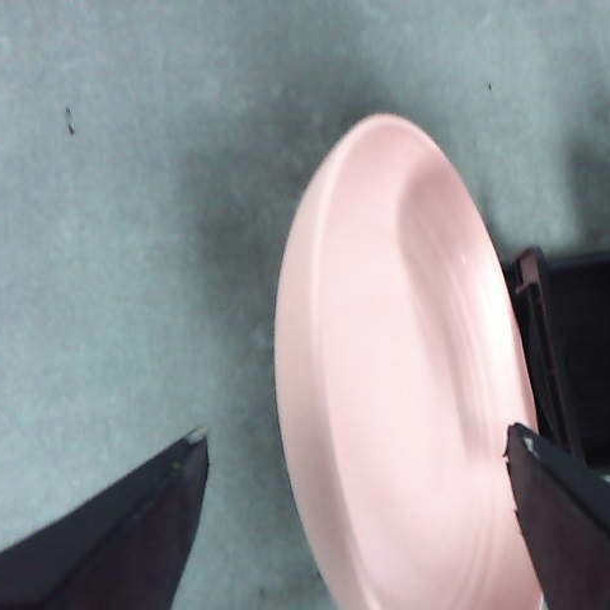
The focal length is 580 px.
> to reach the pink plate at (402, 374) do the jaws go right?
Yep
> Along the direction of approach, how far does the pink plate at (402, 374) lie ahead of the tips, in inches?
Around 4 inches
